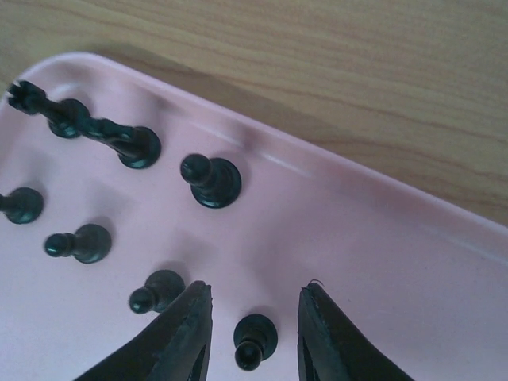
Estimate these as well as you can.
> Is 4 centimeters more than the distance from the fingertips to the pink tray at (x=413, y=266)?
Nope
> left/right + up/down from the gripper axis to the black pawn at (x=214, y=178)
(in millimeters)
left: 15 and up: 31
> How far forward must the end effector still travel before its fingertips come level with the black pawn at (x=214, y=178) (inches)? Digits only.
0.9
